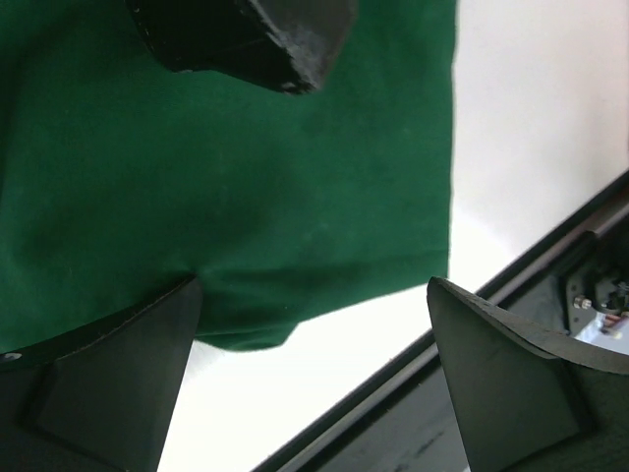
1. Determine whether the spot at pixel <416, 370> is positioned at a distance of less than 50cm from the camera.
yes
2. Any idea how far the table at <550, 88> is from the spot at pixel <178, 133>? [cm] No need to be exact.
~28cm
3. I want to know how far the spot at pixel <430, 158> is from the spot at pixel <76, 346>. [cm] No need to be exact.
~17cm
